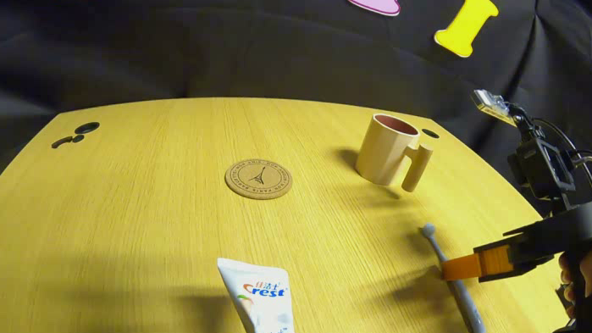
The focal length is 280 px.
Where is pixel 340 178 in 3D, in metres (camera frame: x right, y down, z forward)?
(0.068, 0.019, 0.406)

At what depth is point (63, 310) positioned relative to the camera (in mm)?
145

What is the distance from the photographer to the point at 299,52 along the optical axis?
0.546 meters

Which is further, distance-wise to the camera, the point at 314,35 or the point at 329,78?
the point at 329,78

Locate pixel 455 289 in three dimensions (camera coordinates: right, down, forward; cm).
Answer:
(20.1, 15.5, 25.7)

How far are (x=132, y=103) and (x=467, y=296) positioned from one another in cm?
70.9

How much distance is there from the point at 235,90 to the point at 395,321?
1.854ft

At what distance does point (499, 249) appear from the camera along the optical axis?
197mm

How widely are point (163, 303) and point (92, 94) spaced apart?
20.95 inches

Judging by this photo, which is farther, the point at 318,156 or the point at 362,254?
the point at 318,156

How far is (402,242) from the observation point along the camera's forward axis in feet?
1.031

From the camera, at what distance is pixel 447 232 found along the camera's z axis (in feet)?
1.155

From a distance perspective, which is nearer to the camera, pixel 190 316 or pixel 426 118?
pixel 190 316

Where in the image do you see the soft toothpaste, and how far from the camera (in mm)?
(262,310), 116 mm

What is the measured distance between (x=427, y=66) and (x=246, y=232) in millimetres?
675

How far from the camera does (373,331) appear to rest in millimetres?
202

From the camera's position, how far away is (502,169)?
0.811 meters

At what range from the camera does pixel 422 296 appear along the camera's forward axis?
248mm
